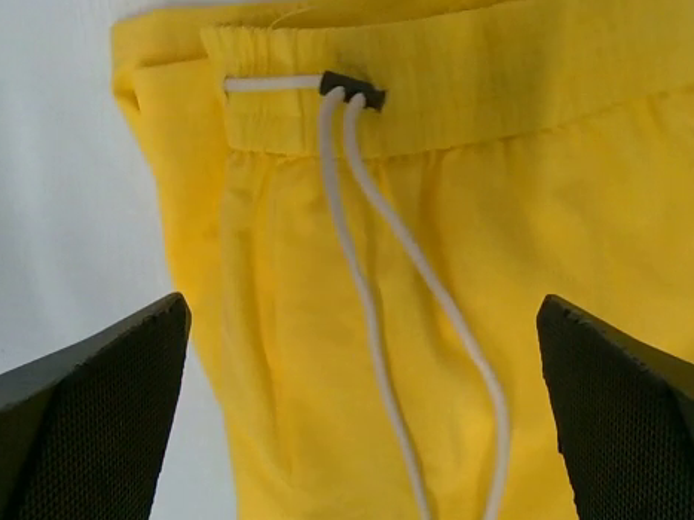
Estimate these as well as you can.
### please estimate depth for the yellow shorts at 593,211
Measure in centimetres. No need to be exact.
Approximately 23 centimetres.

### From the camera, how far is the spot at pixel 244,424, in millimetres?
About 269 millimetres from the camera.

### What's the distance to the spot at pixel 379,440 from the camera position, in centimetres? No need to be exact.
26 centimetres or so.

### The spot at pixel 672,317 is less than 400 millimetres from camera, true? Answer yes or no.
yes

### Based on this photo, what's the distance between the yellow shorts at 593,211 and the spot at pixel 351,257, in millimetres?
Just about 102 millimetres.

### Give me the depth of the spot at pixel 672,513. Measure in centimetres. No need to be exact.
About 8 centimetres.

